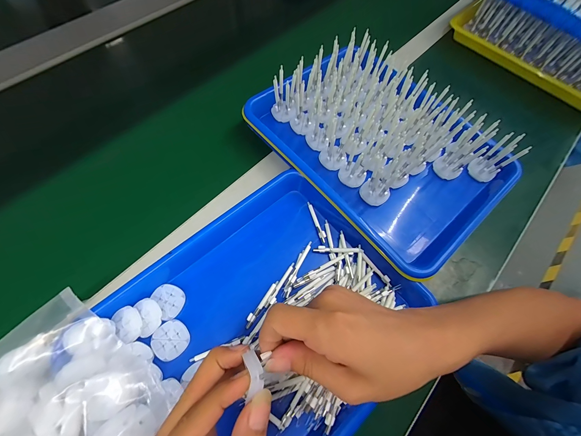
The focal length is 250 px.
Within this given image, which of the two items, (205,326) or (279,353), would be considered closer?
(279,353)

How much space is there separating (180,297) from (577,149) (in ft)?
4.804

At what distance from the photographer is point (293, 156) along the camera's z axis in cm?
33.3

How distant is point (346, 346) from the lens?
6.12 inches

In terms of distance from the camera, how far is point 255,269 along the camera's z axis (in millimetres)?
313

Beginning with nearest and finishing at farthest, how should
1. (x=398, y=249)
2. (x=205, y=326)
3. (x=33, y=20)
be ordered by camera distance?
(x=205, y=326) < (x=398, y=249) < (x=33, y=20)

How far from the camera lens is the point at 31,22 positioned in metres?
1.011

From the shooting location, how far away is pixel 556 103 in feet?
1.562

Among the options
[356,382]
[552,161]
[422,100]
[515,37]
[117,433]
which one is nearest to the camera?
[356,382]

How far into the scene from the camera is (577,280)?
1.035 meters

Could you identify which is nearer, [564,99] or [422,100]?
[422,100]

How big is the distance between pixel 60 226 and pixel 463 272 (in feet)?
2.564

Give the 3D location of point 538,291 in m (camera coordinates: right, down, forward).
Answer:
(0.264, 0.078, 0.269)

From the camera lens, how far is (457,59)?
50.7cm

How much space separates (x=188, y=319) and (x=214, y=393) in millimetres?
133

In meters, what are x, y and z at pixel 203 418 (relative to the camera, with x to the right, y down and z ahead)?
(-0.052, 0.120, 0.151)

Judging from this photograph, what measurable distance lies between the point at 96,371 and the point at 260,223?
0.712 ft

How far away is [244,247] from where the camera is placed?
32.0 cm

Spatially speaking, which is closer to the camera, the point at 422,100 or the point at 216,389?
the point at 216,389

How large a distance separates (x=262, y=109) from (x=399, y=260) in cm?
29.1

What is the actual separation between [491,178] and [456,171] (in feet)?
0.164

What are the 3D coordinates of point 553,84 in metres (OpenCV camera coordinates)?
(0.449, -0.229, 0.430)

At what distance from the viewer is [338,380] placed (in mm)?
165
